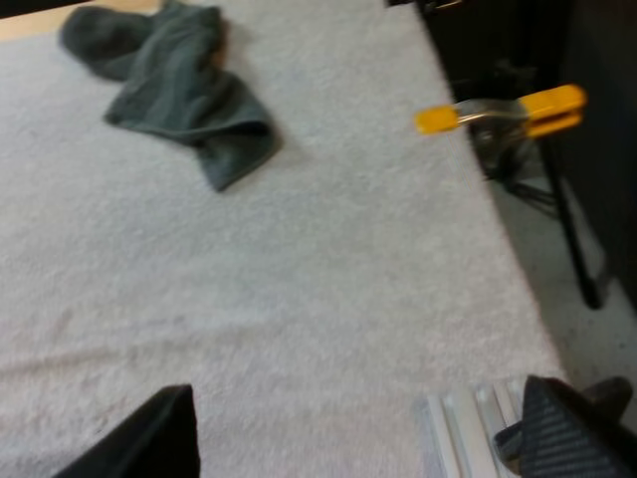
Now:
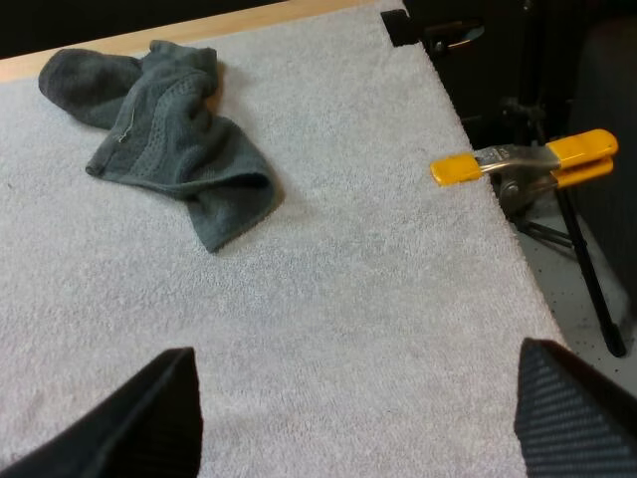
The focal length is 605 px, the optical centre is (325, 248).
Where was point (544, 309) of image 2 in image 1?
[505, 239]
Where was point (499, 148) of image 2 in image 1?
[476, 101]
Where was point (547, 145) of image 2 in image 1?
[519, 99]
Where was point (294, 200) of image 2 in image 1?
[291, 147]
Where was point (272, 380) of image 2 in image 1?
[269, 298]
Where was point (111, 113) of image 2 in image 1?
[126, 66]
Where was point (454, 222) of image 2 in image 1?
[432, 167]
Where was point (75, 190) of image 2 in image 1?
[94, 137]
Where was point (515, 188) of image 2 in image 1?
[490, 138]
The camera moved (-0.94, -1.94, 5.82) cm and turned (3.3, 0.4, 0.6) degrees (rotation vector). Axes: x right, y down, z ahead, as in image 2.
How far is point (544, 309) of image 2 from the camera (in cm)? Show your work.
In image 1: (505, 239)
Lens distortion: small
Without the rotation = (505, 239) rotated by (-3.3, -0.4, -0.6) degrees = (501, 272)
Shift in x = 501 - 544 = -43 px
Pixels from centre = 501 - 325 = 176 px
Depth = (focal length × move right - pixels from centre × move ahead) / shift = (605 × (-0.94) - 176 × 5.82) / (-43) = (-568.7 - 1024.32) / (-43) = -1593.02 / (-43) = 37.0 cm
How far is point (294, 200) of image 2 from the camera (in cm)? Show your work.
In image 1: (291, 147)
Lens distortion: small
Without the rotation = (291, 147) rotated by (-3.3, -0.4, -0.6) degrees = (286, 183)
Shift in y = 183 - 200 = -17 px
Pixels from centre = 183 - 248 = -65 px
Depth = (focal length × move down - pixels from centre × move ahead) / shift = (605 × (-1.94) - (-65) × 5.82) / (-17) = (-1173.7 - (-378.3)) / (-17) = -795.4 / (-17) = 46.8 cm
